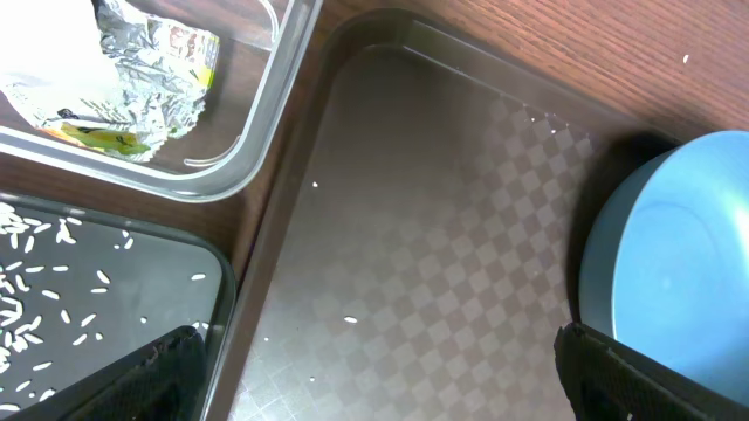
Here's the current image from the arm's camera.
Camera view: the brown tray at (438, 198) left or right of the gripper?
right
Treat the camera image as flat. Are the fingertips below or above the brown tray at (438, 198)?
below
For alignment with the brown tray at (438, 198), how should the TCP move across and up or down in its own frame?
0.037 metres right, 0.020 metres down
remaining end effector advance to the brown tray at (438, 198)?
about 0.136 metres
